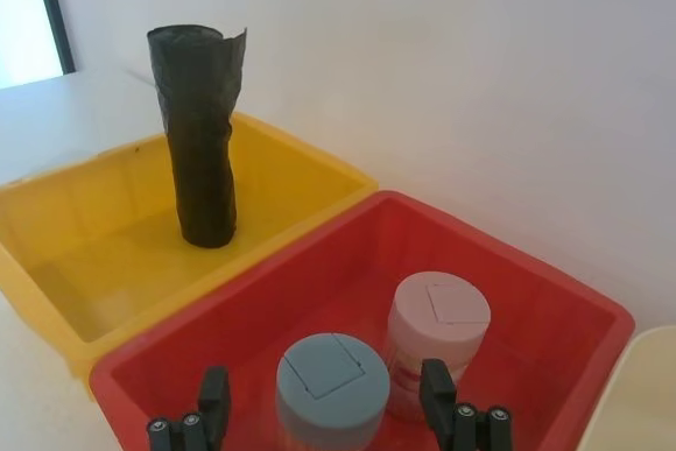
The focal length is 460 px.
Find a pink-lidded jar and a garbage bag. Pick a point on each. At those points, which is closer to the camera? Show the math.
Pink-lidded jar: at (438, 318), depth ≈ 23.2 cm
Garbage bag: at (198, 63), depth ≈ 28.3 cm
Comparison: 23.2 < 28.3
Closer: pink-lidded jar
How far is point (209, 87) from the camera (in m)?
0.293
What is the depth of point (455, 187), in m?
0.395
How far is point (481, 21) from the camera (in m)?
0.326
